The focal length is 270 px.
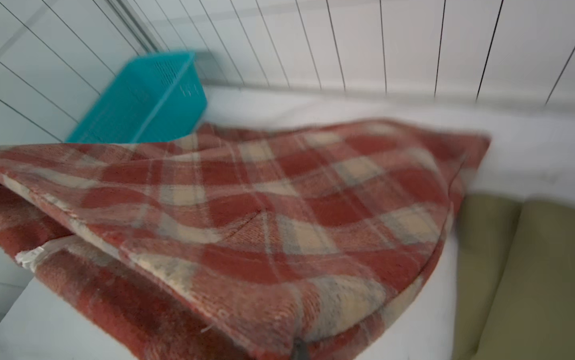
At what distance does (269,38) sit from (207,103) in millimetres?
214

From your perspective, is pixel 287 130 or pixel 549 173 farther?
pixel 287 130

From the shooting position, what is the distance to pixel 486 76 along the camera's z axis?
1.185 feet

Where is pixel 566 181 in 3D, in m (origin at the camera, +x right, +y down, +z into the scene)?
(0.308, 0.003, 0.300)

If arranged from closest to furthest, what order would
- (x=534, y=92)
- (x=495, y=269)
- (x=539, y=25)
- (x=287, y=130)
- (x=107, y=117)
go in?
(x=495, y=269) < (x=539, y=25) < (x=534, y=92) < (x=287, y=130) < (x=107, y=117)

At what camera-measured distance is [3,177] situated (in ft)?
0.573

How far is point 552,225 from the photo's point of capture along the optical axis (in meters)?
0.259

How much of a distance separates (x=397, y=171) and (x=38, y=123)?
71.1 centimetres

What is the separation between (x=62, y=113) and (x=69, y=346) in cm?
45.6

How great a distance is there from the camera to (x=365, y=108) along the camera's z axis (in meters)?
0.456

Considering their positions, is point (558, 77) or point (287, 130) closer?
point (558, 77)

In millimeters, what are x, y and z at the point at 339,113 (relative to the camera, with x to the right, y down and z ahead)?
(90, -106, 471)

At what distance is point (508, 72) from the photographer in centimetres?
34.4

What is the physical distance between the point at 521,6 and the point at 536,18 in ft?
0.066

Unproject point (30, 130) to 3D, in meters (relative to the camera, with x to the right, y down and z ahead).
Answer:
(-0.538, -0.096, 0.557)

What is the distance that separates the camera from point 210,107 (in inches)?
24.48

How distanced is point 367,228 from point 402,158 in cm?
11.5

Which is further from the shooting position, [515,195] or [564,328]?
[515,195]

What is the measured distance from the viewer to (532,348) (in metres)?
0.220

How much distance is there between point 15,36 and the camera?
522mm

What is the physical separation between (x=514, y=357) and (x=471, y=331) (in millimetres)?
33

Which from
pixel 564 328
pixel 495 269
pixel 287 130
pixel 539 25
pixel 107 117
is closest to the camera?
pixel 564 328

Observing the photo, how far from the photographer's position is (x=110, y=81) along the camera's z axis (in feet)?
2.190
